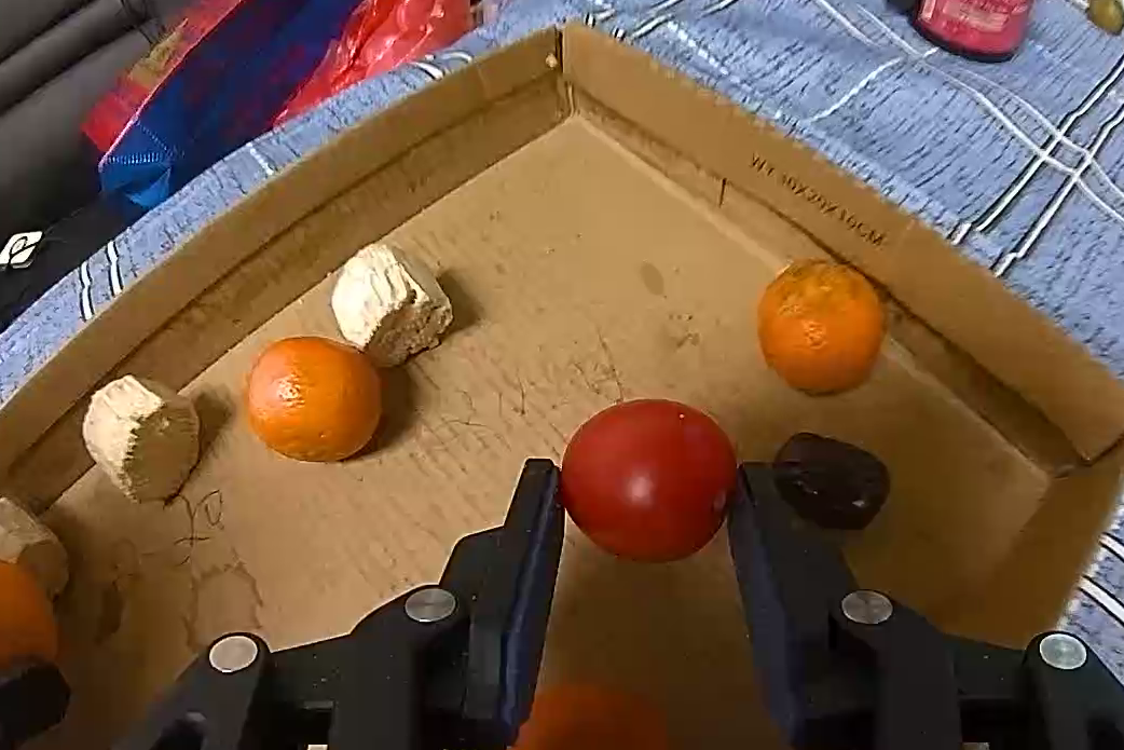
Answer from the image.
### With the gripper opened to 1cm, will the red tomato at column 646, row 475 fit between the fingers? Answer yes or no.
No.

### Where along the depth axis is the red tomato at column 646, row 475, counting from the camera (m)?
Roughly 0.107m.

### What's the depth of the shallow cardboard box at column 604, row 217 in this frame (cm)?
Roughly 19.8cm.

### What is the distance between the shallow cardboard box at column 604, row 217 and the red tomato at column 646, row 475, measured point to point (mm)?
Roughly 107mm.

